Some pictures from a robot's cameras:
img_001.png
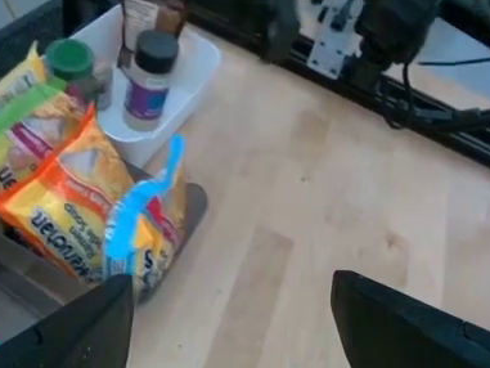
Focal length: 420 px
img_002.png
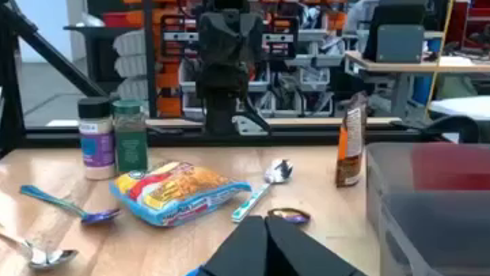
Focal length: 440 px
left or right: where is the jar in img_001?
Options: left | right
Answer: left
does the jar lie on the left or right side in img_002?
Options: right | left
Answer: left
